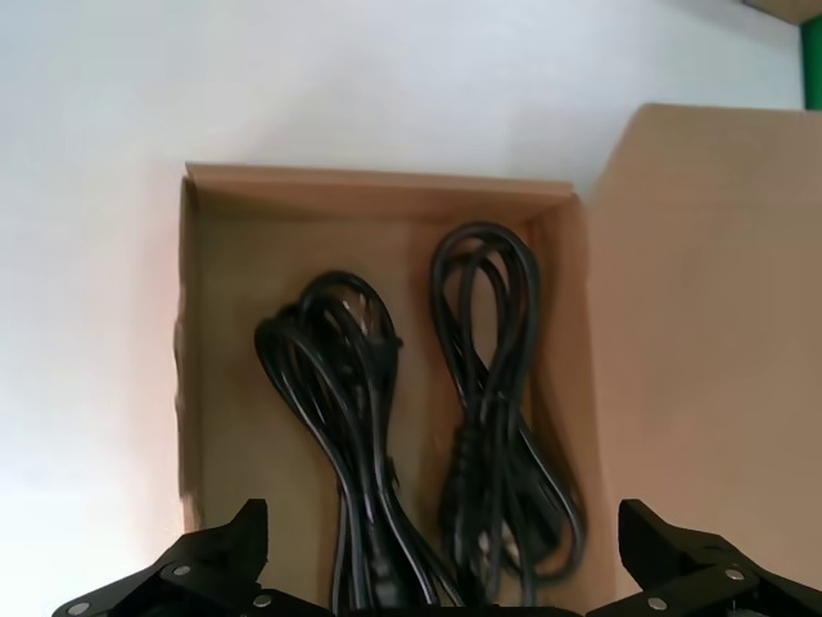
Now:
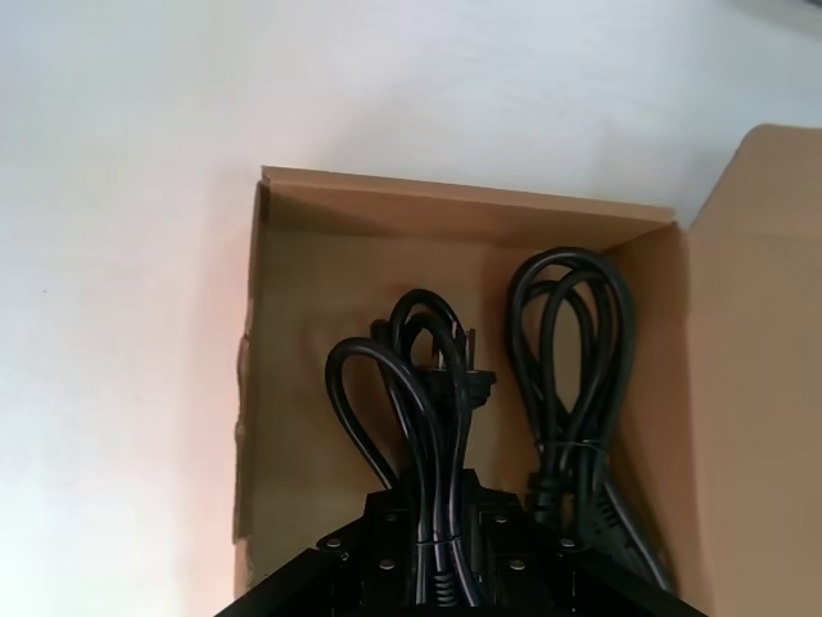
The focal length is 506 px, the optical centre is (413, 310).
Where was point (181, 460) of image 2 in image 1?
[142, 411]
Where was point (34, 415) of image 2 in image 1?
[1, 370]
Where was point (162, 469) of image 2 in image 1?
[124, 419]
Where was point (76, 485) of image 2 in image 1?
[43, 433]
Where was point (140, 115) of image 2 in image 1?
[98, 92]
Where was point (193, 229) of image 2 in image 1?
[150, 200]
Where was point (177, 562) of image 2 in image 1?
[140, 502]
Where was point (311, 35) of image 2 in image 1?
[262, 19]
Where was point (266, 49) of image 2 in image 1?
[219, 32]
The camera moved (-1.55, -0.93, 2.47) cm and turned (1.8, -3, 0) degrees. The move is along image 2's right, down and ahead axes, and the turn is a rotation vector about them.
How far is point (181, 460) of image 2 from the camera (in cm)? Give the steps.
In image 1: (142, 411)
Lens distortion: small
With the camera's turn undone = (142, 411) rotated by (-1.8, 3, 0) degrees = (174, 425)
Disparity in y = 425 - 460 = -35 px
Pixels from centre = 425 - 310 = 115 px
Depth = (focal length * move down - pixels from centre * move ahead) / disparity = (506 * (-0.93) - 115 * 2.47) / (-35) = (-470.58 - 284.05) / (-35) = -754.63 / (-35) = 21.6 cm
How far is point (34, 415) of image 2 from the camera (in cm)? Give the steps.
In image 1: (1, 370)
Lens distortion: small
With the camera's turn undone = (1, 370) rotated by (-1.8, 3, 0) degrees = (42, 383)
Disparity in y = 383 - 415 = -32 px
Pixels from centre = 383 - 310 = 73 px
Depth = (focal length * move down - pixels from centre * move ahead) / disparity = (506 * (-0.93) - 73 * 2.47) / (-32) = (-470.58 - 180.31) / (-32) = -650.89 / (-32) = 20.3 cm
